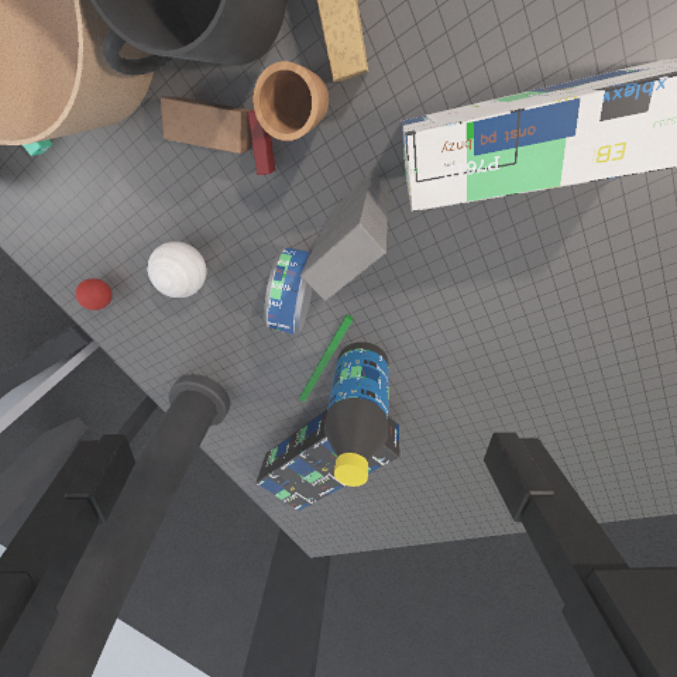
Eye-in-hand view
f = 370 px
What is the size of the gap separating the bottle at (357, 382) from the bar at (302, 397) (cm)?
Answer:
0.8 centimetres
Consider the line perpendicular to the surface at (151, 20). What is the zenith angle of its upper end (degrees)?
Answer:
90 deg
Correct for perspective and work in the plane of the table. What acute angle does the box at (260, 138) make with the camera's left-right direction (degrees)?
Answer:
88 deg
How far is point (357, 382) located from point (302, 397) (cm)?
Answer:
14.0 centimetres
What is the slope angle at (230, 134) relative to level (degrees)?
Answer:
0 deg
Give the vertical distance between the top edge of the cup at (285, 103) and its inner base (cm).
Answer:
7.2 centimetres
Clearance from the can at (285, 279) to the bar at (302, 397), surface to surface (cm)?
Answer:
4.5 centimetres
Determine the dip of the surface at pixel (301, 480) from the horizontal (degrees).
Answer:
0 deg
